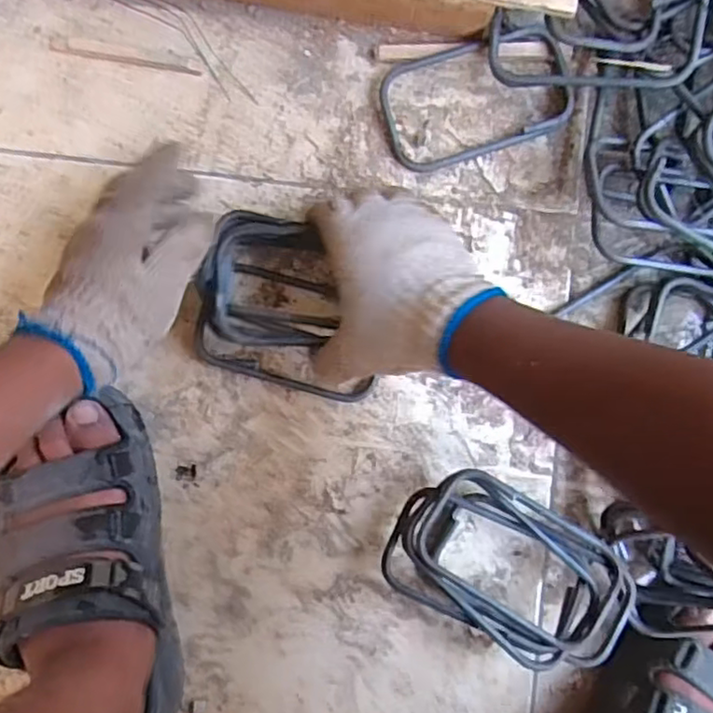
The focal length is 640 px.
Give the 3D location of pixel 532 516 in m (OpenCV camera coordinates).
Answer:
(0.130, 0.119, 0.478)

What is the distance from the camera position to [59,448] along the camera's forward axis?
450mm

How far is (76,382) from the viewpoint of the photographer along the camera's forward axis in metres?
0.354

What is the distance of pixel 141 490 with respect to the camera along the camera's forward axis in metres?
0.459

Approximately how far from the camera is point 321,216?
433 mm

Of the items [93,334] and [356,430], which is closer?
[93,334]

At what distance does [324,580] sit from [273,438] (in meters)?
0.117

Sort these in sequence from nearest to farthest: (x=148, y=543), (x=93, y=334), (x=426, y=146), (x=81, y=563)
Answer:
(x=93, y=334)
(x=81, y=563)
(x=148, y=543)
(x=426, y=146)

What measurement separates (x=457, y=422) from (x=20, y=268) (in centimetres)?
35.5

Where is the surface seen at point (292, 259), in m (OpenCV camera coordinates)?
(-0.050, -0.075, 0.501)

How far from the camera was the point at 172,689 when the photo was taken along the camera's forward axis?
470 mm

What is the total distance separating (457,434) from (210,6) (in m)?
0.383

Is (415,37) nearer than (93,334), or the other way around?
(93,334)

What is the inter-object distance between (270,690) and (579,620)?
0.782 feet

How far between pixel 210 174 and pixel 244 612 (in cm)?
33.7

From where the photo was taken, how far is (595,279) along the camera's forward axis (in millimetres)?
511

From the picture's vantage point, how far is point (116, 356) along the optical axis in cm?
36.9

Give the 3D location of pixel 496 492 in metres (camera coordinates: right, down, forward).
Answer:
(0.104, 0.101, 0.479)

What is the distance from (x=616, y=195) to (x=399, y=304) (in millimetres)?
228

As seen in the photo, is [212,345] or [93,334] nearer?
[93,334]

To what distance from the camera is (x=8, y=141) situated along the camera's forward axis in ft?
1.610

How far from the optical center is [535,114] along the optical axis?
51.0 cm

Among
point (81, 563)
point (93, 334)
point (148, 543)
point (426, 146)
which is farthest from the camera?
point (426, 146)
